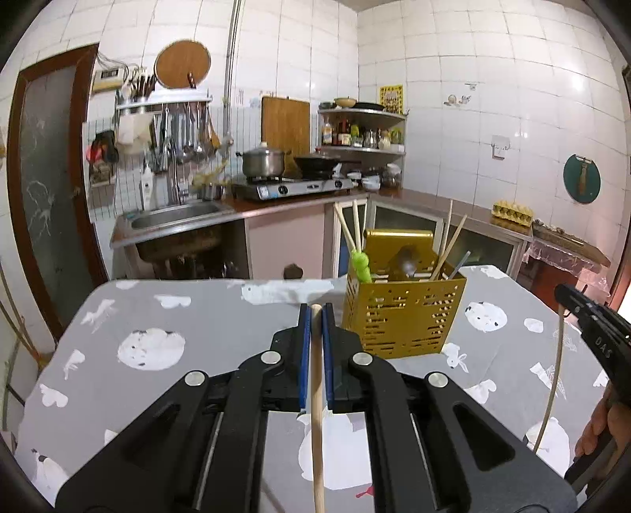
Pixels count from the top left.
Estimate depth: the grey patterned tablecloth at (205,316). Give it in cm.
=> 38.0 cm
Estimate depth: the yellow perforated utensil holder at (402,316). Give it in cm.
=> 28.6 cm
Estimate depth: the spot at pixel (131,385). Give it in cm.
=> 21.7 cm
Estimate depth: the green-handled utensil at (361,264). Give it in cm.
=> 25.6 cm
Estimate depth: the spot at pixel (361,158). Give it in cm.
=> 208.3 cm
Estimate depth: the spot at pixel (419,242). Give it in cm.
=> 33.0 cm
